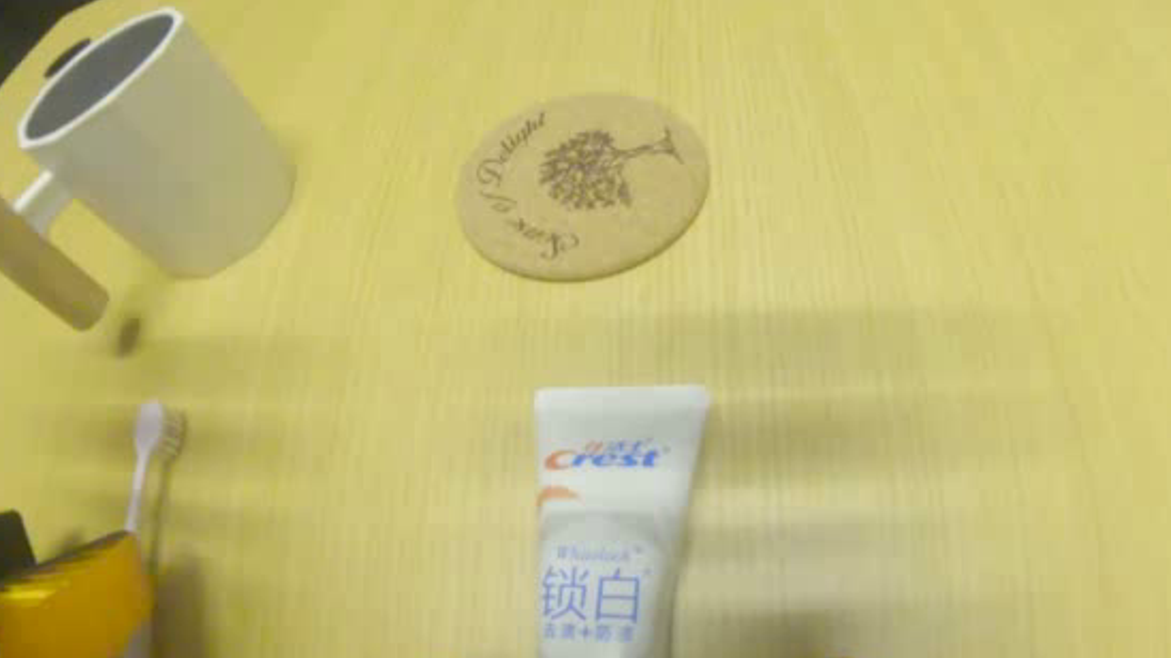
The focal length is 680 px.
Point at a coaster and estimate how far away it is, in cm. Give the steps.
Pixel: (582, 184)
Endpoints: (457, 208), (708, 166)
Apparent size = √((708 − 457)² + (208 − 166)²) = 254 px
True size ≈ 8.6 cm
Distance = focal length × true size ÷ apparent size = 680 × 8.6 ÷ 254 = 23.0 cm
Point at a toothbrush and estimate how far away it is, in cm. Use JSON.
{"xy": [154, 430], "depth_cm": 18.5}
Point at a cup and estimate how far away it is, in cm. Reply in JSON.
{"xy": [146, 135], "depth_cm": 15.5}
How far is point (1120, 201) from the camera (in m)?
0.205
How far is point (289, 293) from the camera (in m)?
0.215
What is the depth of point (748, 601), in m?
0.166
